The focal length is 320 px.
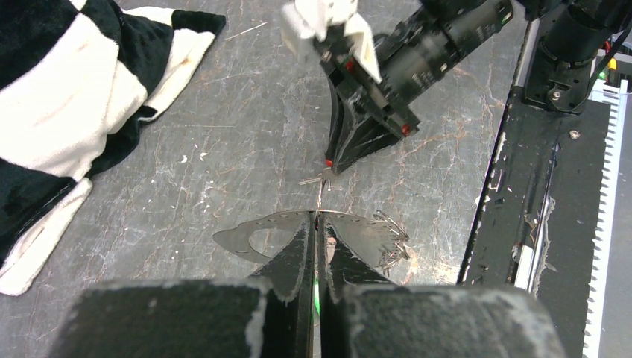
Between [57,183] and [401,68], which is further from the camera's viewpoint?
[57,183]

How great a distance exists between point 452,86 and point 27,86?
0.471 m

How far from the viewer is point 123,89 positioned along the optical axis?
381 mm

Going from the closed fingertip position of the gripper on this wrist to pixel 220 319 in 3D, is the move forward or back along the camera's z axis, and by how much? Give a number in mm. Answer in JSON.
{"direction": "back", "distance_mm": 118}

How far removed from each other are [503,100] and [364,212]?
0.238 metres

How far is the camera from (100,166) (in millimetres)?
404

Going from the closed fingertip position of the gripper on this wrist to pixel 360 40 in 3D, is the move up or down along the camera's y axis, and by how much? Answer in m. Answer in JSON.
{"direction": "up", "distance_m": 0.112}

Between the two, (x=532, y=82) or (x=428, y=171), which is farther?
(x=532, y=82)

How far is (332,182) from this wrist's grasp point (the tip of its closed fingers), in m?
0.234

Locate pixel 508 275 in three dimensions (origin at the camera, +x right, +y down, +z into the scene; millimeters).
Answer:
(191, 97, 326)

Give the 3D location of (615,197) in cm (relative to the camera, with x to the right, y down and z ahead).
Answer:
(32.3, 1.9, 34.9)

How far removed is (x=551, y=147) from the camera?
1.244 feet

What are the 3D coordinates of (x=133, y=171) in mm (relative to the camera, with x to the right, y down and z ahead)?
(-238, -10, 406)

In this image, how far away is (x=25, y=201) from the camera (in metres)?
0.343

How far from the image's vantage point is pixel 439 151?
15.32 inches

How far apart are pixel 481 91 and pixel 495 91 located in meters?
0.018

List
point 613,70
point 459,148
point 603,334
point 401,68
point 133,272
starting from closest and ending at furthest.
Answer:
point 401,68 < point 603,334 < point 133,272 < point 459,148 < point 613,70

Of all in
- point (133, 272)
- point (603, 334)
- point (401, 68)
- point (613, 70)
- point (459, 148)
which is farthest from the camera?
point (613, 70)

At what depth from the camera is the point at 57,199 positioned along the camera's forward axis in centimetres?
36.4

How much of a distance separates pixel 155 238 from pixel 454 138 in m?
0.376

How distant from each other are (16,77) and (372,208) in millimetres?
368

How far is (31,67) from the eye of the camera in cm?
30.1

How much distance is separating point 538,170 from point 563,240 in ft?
0.270

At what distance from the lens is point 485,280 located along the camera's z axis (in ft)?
1.069

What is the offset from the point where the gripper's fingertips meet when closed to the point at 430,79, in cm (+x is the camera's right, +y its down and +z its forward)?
(9.2, -10.1, 11.5)

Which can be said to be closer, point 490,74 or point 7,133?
point 7,133

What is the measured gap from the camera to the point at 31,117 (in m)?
0.310
